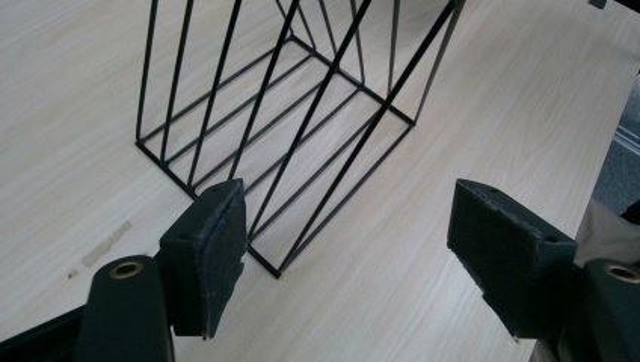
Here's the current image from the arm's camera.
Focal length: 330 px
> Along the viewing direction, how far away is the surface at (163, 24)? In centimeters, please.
It's roughly 33.4 cm from the lens.
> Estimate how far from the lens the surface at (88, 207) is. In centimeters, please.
24.3 cm.
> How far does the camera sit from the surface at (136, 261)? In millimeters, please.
The depth is 64 mm.
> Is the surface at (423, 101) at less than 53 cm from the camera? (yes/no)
yes
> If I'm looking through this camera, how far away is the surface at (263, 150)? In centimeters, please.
It's roughly 28.7 cm from the lens.
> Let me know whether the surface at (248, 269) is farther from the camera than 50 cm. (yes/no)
no
